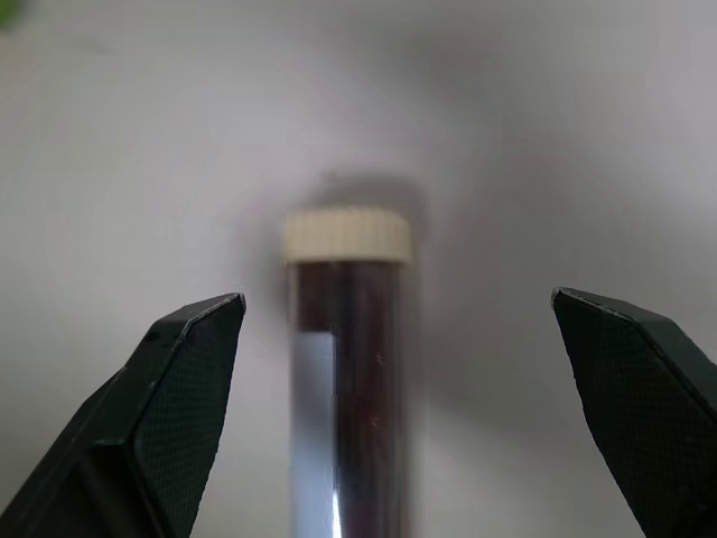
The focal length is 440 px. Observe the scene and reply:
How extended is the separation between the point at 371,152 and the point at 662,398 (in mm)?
97

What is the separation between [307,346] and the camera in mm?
115

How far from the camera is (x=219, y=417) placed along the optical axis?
0.278ft

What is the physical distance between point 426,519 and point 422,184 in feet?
0.307

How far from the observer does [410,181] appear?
13.3 centimetres

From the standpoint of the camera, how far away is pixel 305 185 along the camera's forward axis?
0.135 meters

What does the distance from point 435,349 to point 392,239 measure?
34mm

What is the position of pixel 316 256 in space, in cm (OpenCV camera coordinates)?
(-0.9, -0.3, 11.4)

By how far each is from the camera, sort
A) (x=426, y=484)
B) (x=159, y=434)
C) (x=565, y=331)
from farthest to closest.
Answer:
(x=426, y=484) → (x=565, y=331) → (x=159, y=434)

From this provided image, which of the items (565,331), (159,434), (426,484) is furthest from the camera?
(426,484)

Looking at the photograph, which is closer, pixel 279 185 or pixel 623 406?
pixel 623 406

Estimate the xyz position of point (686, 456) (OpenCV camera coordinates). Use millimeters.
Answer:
(46, 26, 61)

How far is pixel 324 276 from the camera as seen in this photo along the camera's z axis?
0.371ft

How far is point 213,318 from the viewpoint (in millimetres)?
84

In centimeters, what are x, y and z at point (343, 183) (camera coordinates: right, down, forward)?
(-0.3, -2.5, 13.4)

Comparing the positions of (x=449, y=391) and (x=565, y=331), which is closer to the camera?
(x=565, y=331)

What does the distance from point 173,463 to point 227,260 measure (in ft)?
0.244

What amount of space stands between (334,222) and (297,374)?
1.68 inches

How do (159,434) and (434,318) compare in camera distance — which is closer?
(159,434)

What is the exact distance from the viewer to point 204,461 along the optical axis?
0.077 m

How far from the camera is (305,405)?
0.384 ft

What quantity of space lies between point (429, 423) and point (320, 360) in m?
0.037

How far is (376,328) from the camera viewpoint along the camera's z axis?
0.114 metres
